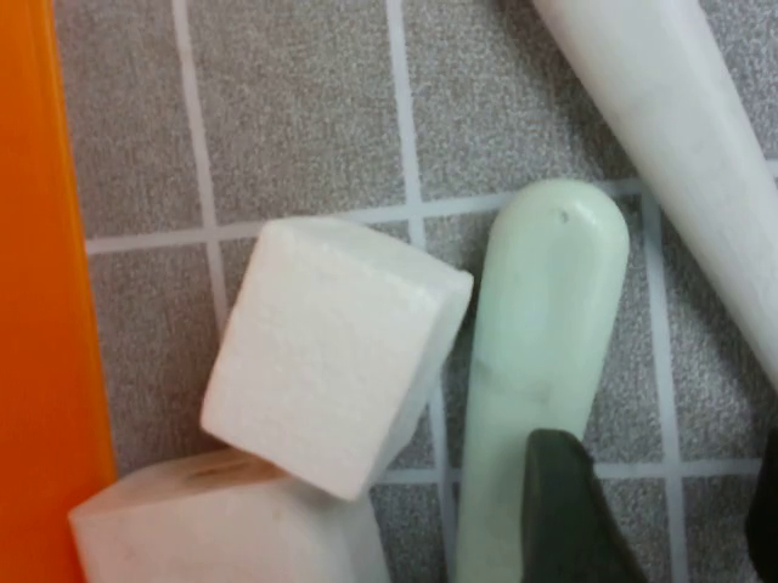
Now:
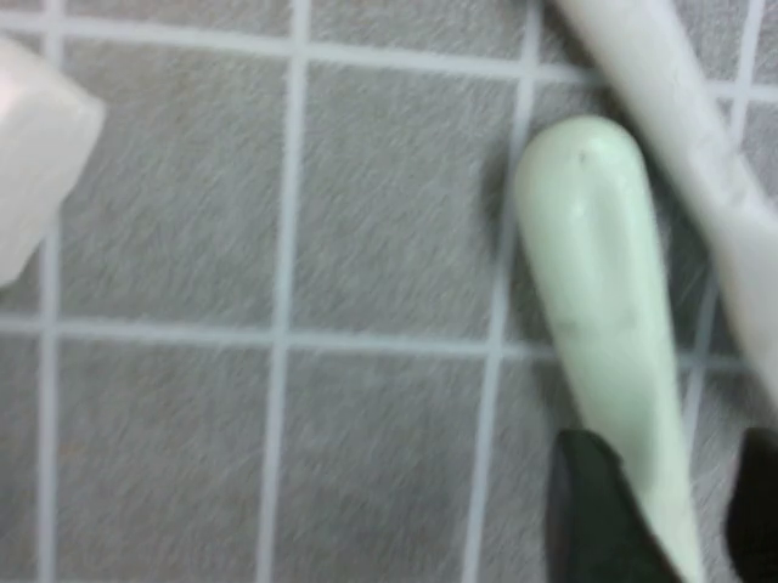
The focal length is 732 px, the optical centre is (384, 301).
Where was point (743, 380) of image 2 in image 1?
out of view
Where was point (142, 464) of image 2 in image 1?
out of view
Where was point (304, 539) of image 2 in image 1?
out of view
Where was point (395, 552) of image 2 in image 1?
out of view
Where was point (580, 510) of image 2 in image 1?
on the gripper
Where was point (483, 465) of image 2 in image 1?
out of view
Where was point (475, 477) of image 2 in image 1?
out of view
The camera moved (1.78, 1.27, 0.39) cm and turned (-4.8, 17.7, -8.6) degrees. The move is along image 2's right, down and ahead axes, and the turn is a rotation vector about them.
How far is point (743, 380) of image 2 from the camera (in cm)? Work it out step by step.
Same point in image 1: out of view, so can't triangulate
Estimated depth ~ 15.0 cm
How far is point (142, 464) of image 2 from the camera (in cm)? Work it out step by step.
Same point in image 1: out of view, so can't triangulate
Estimated depth ~ 14.1 cm
